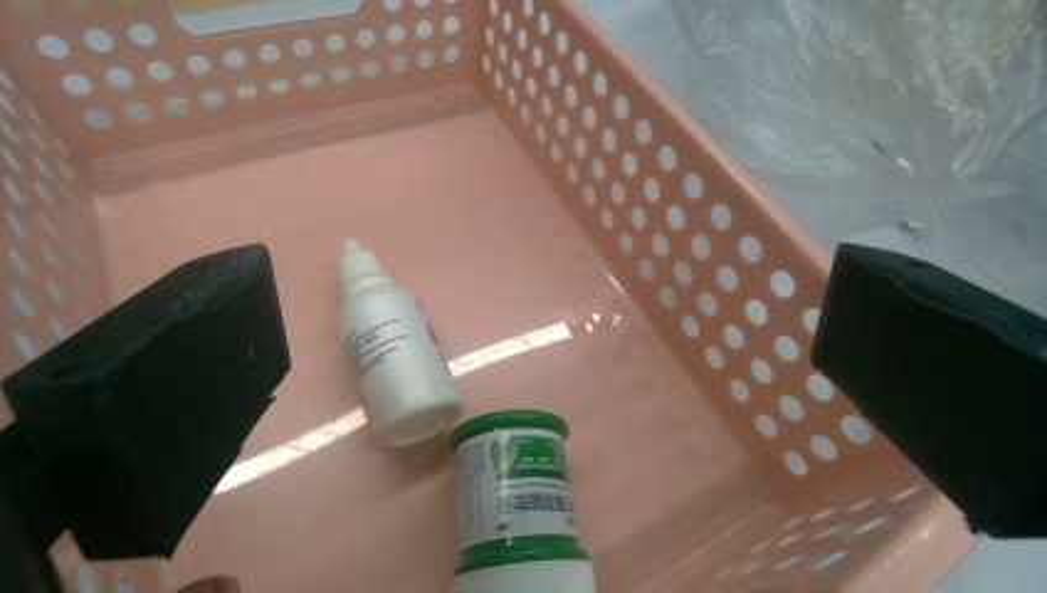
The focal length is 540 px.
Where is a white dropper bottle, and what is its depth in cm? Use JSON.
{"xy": [388, 354], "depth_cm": 17.6}
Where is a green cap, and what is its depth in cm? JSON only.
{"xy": [514, 552], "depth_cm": 14.1}
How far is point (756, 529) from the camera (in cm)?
18.5
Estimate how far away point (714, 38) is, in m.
0.367
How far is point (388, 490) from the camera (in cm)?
18.0
